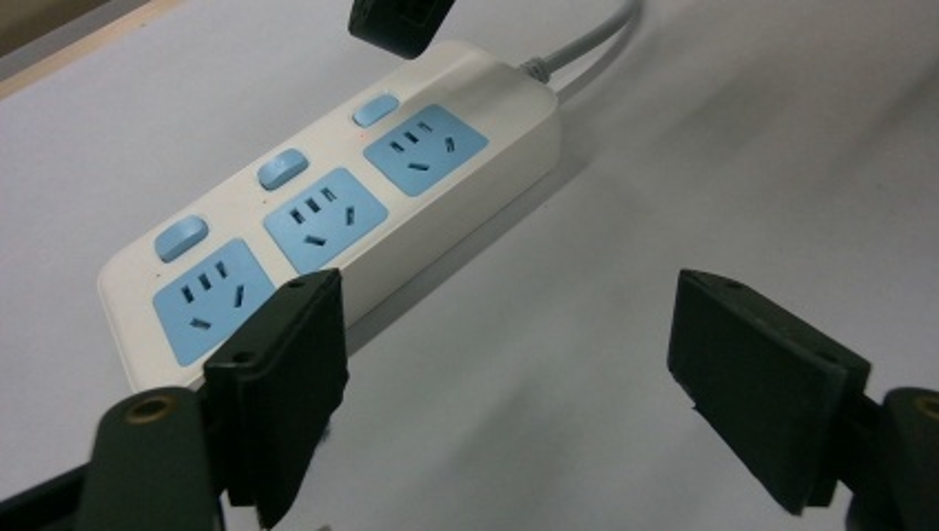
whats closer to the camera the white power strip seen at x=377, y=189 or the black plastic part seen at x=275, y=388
the black plastic part
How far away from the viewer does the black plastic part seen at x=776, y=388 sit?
around 8.4 cm
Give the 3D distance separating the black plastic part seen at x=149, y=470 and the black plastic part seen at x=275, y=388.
around 2.0 cm
